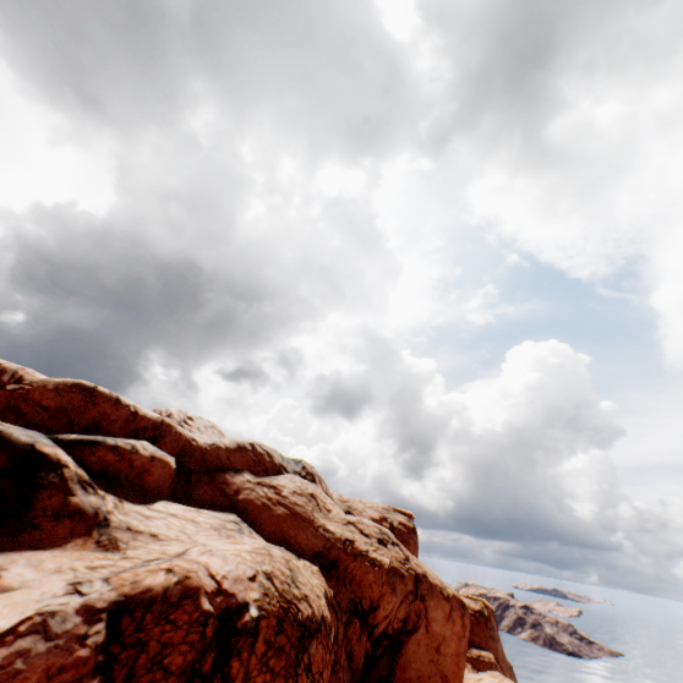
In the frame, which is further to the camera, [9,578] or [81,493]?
[81,493]

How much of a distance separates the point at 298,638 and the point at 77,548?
10.1 metres

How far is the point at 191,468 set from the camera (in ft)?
95.2

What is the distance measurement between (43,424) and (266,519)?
15471mm

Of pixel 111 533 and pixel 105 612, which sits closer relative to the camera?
pixel 105 612

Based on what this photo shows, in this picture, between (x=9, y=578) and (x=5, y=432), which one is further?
(x=5, y=432)

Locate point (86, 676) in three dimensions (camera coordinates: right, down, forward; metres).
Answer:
(-7.67, 10.11, 12.29)

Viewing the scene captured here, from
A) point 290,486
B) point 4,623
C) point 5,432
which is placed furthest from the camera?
point 290,486

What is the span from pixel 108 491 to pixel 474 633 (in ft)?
152

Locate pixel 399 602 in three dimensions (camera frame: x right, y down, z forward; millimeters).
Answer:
(4177, 18693, 28231)

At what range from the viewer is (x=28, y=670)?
11.4 m

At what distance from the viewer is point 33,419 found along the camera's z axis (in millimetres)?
25169

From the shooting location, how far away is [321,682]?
57.5 feet

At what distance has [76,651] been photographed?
1242 cm

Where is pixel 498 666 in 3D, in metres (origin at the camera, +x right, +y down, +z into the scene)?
(18.03, 37.26, 45.08)

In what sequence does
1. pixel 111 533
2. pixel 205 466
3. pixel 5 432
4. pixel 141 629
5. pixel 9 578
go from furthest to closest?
pixel 205 466 > pixel 5 432 > pixel 111 533 > pixel 9 578 > pixel 141 629

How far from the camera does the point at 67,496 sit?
19128 millimetres

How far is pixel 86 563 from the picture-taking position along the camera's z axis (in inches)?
649

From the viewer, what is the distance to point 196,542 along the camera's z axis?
63.7ft

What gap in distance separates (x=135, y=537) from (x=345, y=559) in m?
14.5

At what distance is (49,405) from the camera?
25568 mm

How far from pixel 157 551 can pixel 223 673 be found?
5955mm

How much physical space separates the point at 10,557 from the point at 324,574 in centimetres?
1716
